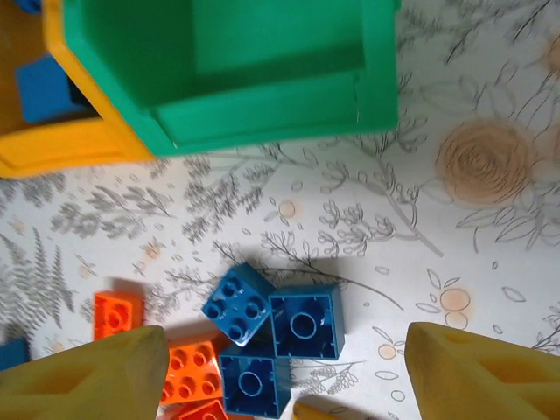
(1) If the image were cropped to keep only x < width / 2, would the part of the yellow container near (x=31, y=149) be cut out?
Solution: No
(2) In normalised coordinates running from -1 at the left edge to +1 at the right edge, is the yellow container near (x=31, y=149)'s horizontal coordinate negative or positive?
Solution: Negative
